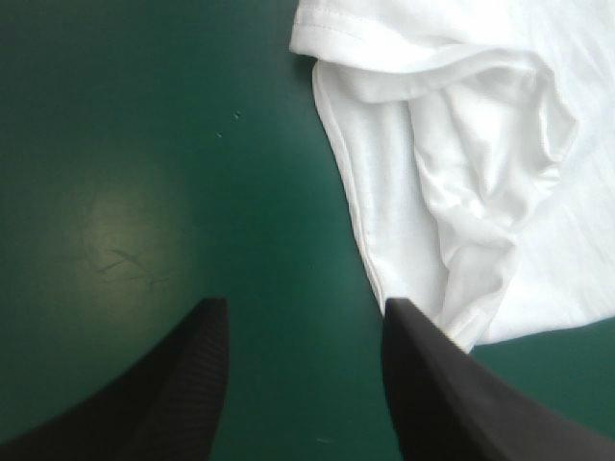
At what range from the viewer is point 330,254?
0.259 m

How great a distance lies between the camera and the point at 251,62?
0.247m

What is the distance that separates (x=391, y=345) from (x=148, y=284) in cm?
18.8

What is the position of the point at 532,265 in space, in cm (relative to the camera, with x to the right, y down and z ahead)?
(12.1, 3.1, 25.2)

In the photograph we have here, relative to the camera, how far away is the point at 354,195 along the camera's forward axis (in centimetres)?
25.2

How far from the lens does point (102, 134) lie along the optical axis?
0.253 metres

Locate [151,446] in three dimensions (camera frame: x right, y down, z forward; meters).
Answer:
(-0.020, 0.032, 0.064)

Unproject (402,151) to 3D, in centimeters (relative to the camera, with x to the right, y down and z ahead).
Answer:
(5.2, -2.9, 24.9)

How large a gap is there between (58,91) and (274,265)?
0.479 feet

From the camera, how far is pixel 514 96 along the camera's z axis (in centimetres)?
23.4

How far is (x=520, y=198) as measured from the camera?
229mm

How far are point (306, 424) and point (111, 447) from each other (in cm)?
23.1

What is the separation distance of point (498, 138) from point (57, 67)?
0.228 m

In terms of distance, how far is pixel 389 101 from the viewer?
238 millimetres

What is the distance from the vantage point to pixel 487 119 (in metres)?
0.237

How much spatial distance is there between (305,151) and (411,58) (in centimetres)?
7.0

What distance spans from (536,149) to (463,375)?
0.180 meters

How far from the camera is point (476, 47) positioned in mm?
224
